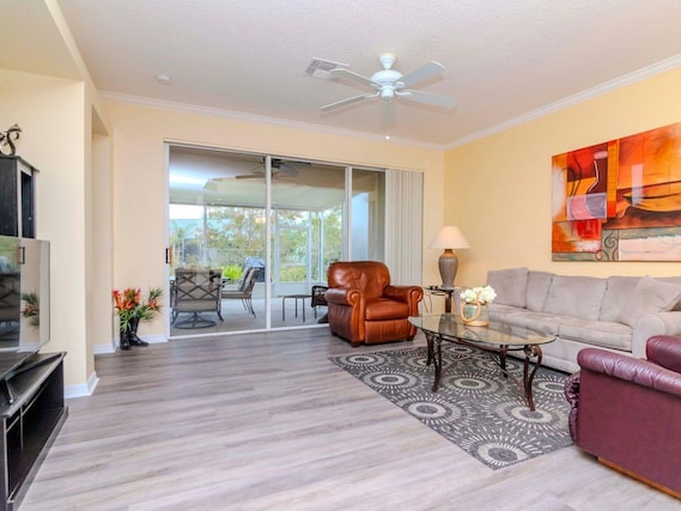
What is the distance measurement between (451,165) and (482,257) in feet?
5.35

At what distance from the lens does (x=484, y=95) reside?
13.5 feet

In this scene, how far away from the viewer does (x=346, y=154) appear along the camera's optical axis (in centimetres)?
557

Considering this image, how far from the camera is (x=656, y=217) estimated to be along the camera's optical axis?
3.37 m

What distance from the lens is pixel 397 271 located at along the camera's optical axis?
19.7 ft

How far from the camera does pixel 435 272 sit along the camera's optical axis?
20.5ft

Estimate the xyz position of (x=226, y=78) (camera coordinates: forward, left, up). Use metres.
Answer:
(3.87, 1.13, 1.77)

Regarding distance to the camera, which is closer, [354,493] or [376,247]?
[354,493]

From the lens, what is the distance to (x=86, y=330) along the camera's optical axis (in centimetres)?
306

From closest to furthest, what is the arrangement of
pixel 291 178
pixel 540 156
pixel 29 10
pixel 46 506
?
pixel 46 506 < pixel 29 10 < pixel 540 156 < pixel 291 178

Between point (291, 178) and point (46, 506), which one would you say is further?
point (291, 178)

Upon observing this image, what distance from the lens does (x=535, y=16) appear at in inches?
106

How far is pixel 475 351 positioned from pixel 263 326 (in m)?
2.81

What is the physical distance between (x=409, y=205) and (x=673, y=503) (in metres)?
4.78

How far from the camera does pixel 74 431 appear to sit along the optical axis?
239 centimetres

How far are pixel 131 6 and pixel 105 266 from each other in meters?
2.61

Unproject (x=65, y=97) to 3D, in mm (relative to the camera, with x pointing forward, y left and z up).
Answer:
(2937, 2051, 1180)

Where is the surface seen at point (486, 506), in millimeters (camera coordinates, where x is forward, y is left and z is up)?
(1671, -644, -1106)

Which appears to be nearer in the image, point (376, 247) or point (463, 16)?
point (463, 16)

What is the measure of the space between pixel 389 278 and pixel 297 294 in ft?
4.45

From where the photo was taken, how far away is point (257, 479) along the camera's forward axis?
1900 millimetres

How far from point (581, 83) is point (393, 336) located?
3.32m

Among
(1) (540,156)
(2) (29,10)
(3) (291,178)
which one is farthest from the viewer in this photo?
(3) (291,178)
